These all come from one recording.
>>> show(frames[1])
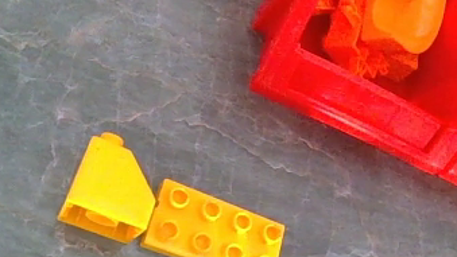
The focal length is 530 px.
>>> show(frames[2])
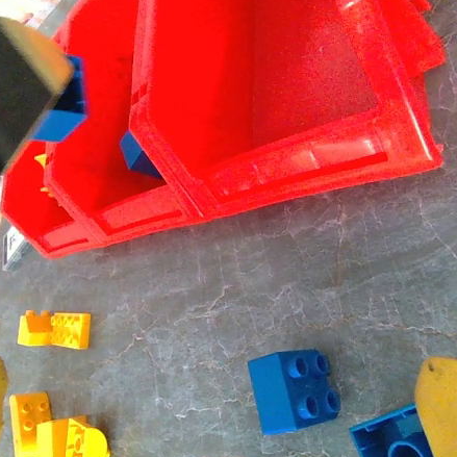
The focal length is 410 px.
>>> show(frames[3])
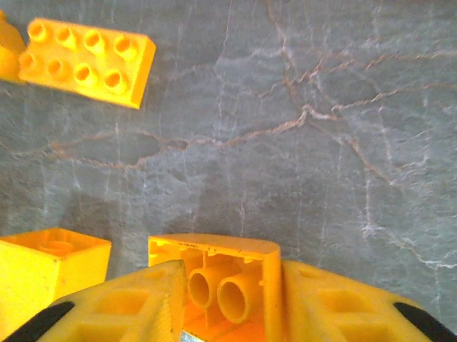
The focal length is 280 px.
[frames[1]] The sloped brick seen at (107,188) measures 3.1 cm across.
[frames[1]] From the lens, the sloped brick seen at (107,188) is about 20.3 cm away.
